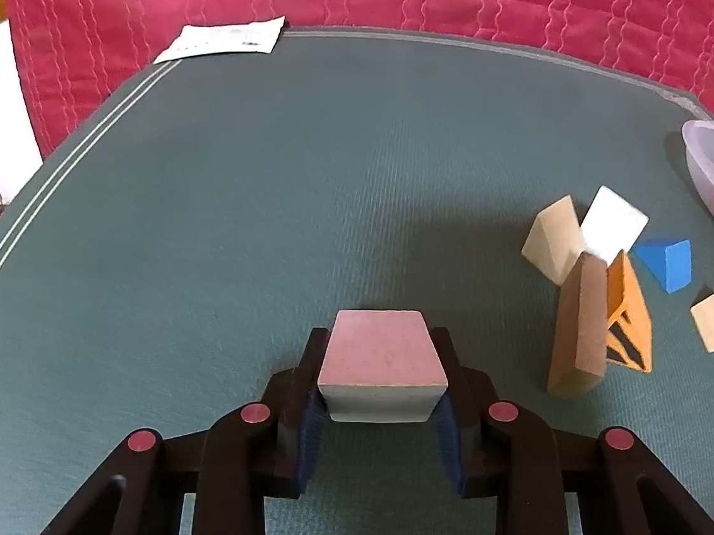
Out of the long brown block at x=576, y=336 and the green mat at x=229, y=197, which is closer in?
The long brown block.

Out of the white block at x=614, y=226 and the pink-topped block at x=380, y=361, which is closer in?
The pink-topped block.

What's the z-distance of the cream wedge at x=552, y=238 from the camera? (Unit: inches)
Approximately 6.8 inches.

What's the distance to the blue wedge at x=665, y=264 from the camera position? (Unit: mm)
Approximately 175 millimetres.

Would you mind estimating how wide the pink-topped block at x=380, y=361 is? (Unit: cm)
Approximately 3.0 centimetres.

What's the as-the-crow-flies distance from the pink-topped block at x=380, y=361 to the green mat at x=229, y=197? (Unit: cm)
Approximately 15.3 centimetres.

